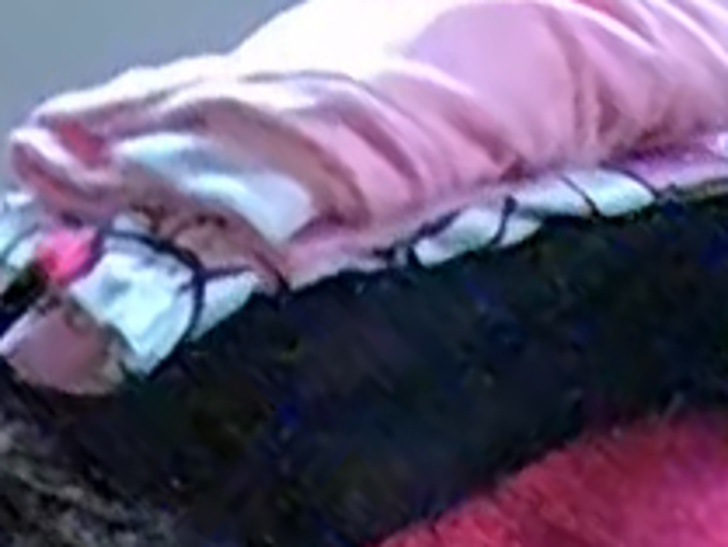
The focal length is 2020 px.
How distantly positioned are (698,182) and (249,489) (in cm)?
20.0

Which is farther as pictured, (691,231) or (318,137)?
(691,231)

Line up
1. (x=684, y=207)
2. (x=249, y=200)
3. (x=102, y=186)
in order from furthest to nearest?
(x=684, y=207), (x=102, y=186), (x=249, y=200)

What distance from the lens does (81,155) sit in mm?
655

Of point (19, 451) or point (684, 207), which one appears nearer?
point (19, 451)

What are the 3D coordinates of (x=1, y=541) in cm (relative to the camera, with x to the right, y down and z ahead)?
(-11.6, 8.7, 66.3)

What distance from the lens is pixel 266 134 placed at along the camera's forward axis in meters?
0.61

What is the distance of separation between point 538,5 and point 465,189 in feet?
0.25

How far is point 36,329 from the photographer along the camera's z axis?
609mm

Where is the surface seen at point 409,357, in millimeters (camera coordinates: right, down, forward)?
(15, 28, 677)

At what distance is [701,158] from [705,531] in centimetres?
18.7

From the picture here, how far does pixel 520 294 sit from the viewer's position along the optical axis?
2.289 feet

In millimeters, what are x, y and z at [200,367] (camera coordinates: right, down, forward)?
(-49, 28, 612)

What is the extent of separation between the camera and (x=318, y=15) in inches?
27.56

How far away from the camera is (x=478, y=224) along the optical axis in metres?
0.66

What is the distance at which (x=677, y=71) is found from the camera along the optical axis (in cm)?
67.8

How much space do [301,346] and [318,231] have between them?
0.140ft

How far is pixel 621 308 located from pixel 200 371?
0.616 feet

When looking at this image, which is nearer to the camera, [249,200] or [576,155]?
[249,200]

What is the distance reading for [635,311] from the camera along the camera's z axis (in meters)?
0.74

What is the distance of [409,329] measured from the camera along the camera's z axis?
0.67 meters

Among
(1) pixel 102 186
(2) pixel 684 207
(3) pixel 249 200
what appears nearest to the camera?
(3) pixel 249 200

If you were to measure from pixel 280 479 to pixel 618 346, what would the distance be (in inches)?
5.80
